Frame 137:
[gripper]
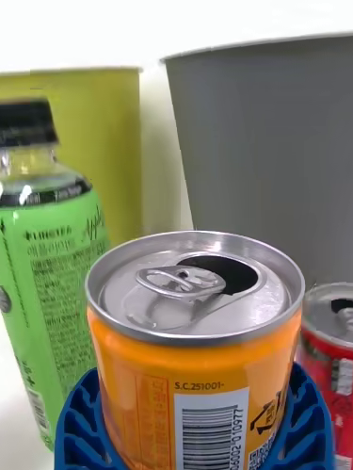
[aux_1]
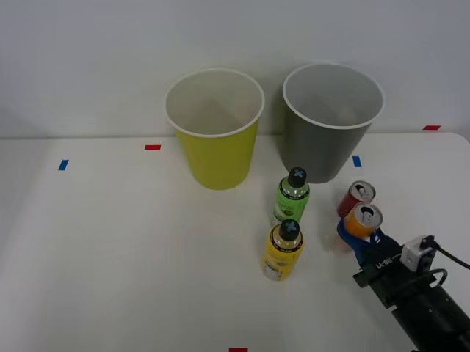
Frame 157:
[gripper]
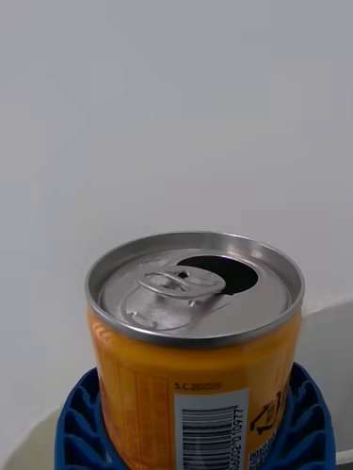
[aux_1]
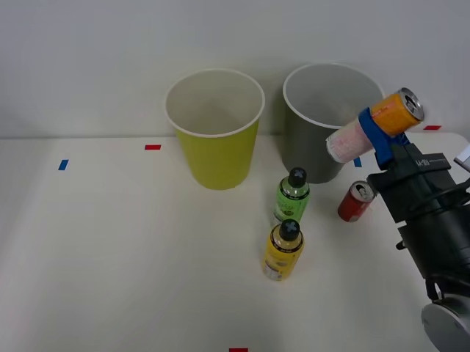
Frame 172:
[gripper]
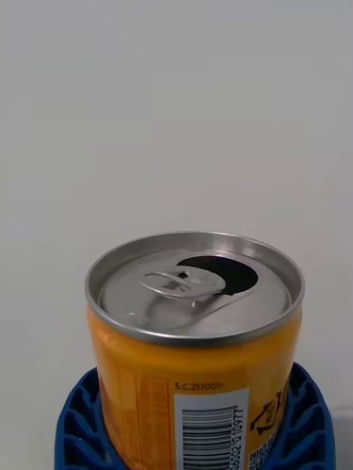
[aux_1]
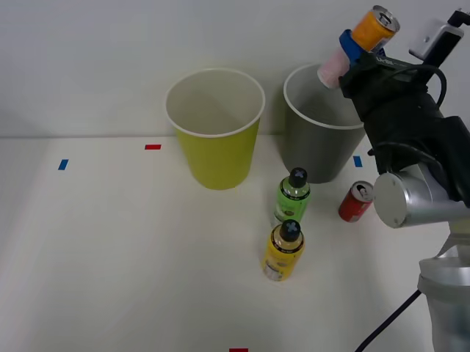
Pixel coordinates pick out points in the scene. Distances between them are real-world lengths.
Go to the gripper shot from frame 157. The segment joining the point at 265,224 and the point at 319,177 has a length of 68 mm.
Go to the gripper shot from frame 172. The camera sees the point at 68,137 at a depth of 262 mm.
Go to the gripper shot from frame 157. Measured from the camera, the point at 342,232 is 337 mm away.
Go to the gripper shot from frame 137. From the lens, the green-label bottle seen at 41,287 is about 178 mm away.
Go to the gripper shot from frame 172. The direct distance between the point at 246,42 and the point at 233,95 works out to 32 mm.
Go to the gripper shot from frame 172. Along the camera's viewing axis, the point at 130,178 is 258 mm out.
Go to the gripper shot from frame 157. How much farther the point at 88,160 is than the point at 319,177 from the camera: 97 mm.
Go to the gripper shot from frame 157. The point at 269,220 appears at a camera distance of 365 mm.
